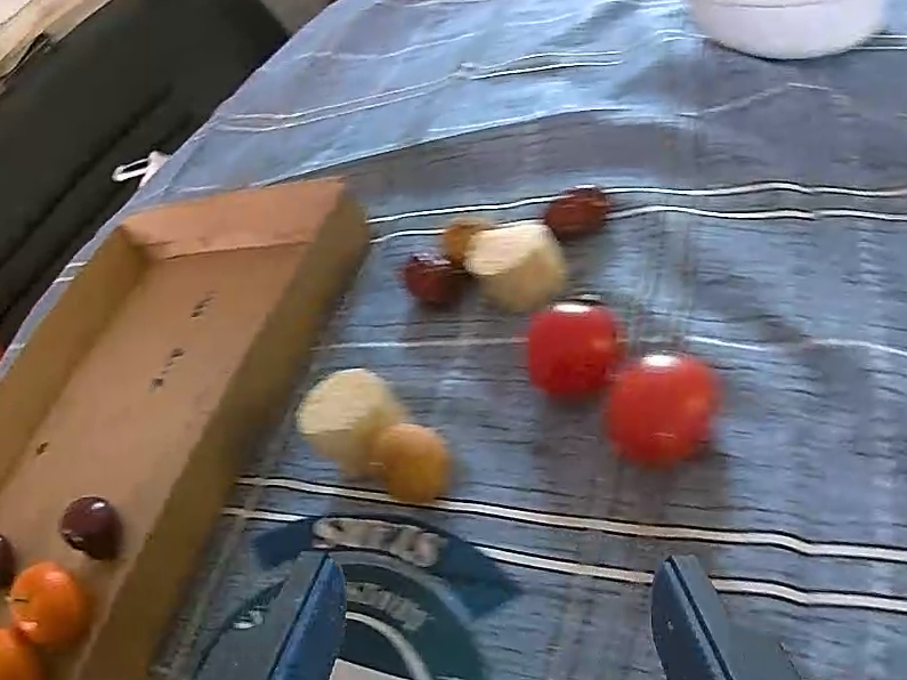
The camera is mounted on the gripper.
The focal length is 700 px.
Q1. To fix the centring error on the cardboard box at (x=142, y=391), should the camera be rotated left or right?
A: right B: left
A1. B

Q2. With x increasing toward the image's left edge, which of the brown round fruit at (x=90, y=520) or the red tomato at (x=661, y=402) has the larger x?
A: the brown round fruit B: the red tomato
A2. A

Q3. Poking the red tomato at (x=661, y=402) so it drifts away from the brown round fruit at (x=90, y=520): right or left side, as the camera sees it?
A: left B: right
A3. A

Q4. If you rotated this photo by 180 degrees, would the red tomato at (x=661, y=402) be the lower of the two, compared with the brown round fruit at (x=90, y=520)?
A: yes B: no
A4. A

